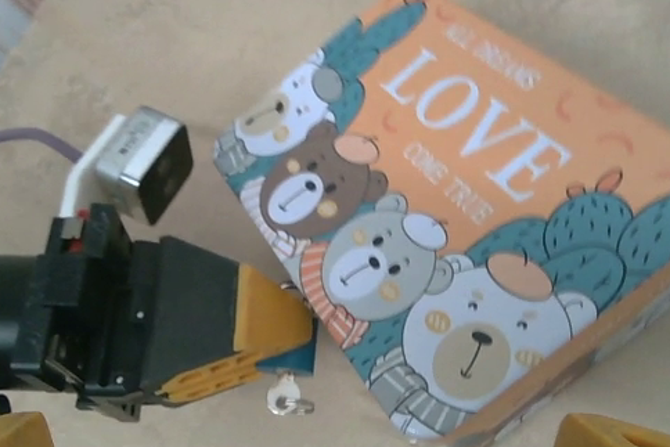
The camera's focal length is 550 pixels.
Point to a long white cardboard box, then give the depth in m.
Not in frame
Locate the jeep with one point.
Not visible
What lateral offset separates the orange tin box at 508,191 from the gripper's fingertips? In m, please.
Right: 0.073 m
